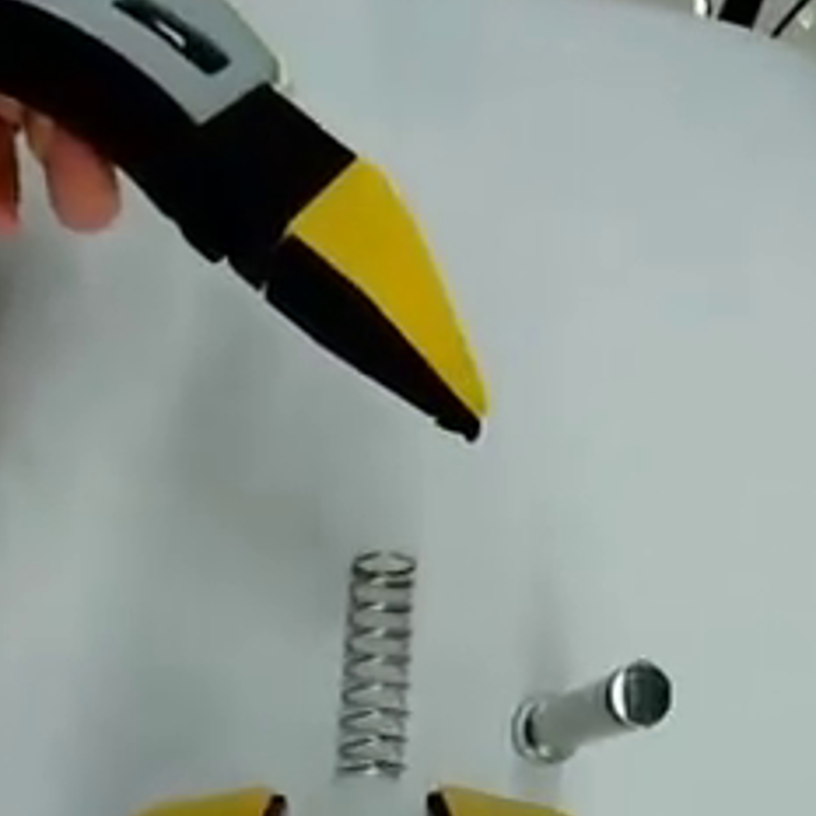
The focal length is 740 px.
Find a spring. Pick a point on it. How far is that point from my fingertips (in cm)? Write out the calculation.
Where the fingertips would meet: pixel (351, 815), depth: about 12.5 cm
Spring: pixel (383, 576), depth: about 17.9 cm
Forward = object depth - fingertip depth = 17.9 - 12.5 = 5.4 cm
Right of the fingertips: about 0.9 cm
Down from the fingertips: about -3.8 cm
Total distance = sqrt(forward^2 + right^2 + down^2) = sqrt(5.4^2 + 0.9^2 + (-3.8)^2) = 6.7 cm
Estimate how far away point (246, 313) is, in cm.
21.6
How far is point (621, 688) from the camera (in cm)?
10.9
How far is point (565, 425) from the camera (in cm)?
20.0
